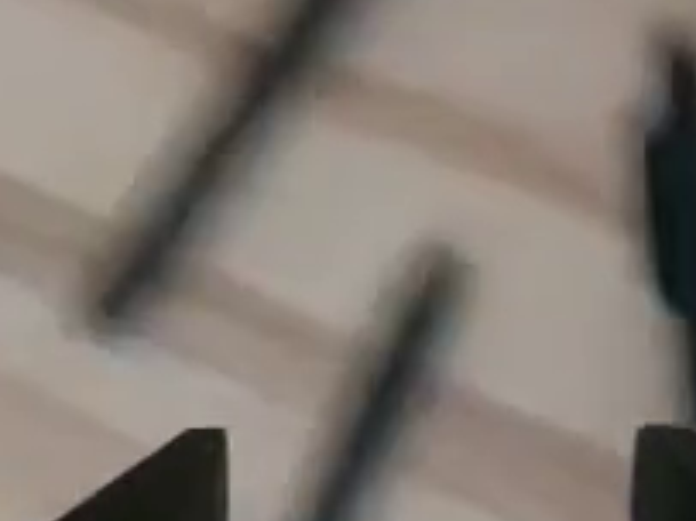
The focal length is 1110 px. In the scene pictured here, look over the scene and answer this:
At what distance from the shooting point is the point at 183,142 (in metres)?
0.220

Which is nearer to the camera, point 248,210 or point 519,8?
point 519,8

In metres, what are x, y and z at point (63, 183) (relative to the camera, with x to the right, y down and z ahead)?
(-0.061, -0.016, 0.236)

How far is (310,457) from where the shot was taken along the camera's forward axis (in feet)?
0.734

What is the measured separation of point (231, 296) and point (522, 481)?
6.8cm

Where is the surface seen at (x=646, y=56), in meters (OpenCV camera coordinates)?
(0.047, -0.032, 0.177)

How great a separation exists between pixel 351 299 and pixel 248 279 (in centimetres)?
2.3

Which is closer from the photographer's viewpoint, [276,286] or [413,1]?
[413,1]

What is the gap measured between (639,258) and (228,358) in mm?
87

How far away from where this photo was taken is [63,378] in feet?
0.819

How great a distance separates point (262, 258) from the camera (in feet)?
0.715

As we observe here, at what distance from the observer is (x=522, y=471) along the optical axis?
20.3 centimetres

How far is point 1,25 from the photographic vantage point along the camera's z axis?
234mm

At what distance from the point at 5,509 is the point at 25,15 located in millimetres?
120

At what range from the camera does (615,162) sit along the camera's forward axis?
0.183 metres

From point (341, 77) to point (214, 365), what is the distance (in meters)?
0.067

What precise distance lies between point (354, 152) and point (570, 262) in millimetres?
44

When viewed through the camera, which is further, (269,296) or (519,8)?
(269,296)

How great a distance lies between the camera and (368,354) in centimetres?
21.2

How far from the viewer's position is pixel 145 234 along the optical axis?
0.749ft

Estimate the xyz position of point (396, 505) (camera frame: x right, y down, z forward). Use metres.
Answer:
(0.009, 0.048, 0.217)
